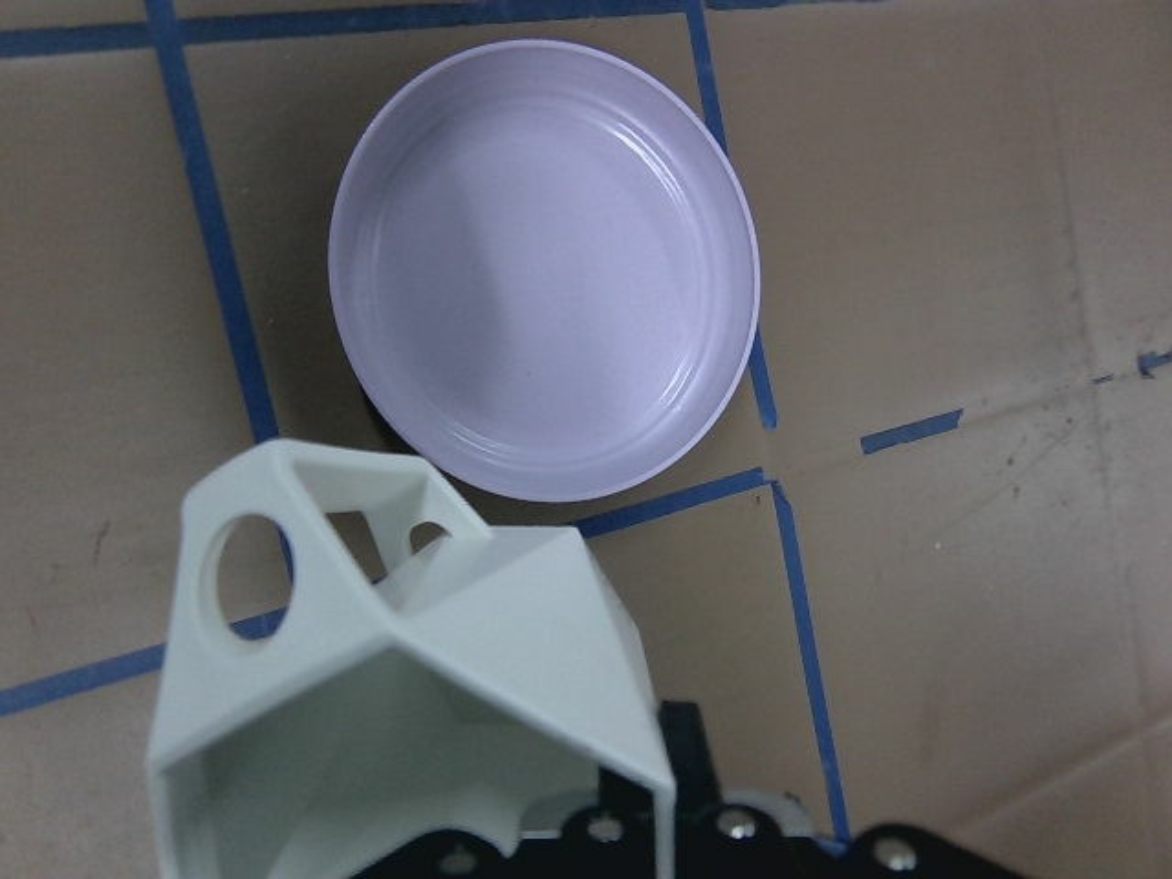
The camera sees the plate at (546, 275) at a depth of 0.392m.
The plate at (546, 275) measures 0.198m across.
